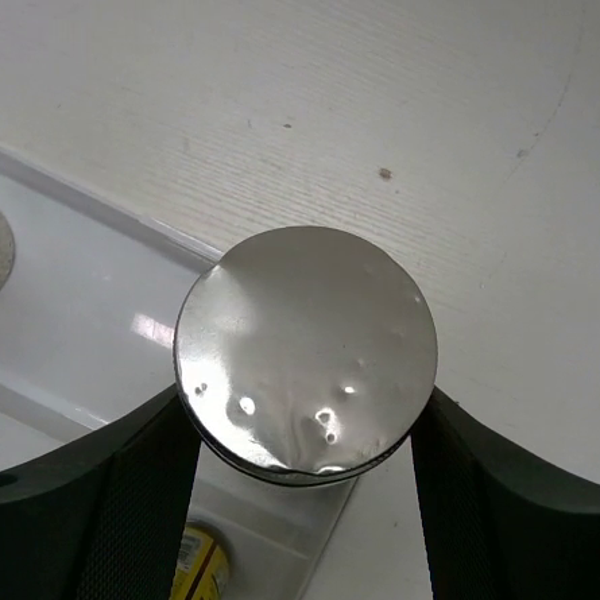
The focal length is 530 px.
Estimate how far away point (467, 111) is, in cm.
27.3
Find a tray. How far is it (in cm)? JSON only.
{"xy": [3, 382], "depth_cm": 25.5}
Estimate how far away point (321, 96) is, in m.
0.268
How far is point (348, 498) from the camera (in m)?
0.268
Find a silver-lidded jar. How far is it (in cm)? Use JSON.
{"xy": [306, 348], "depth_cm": 11.6}
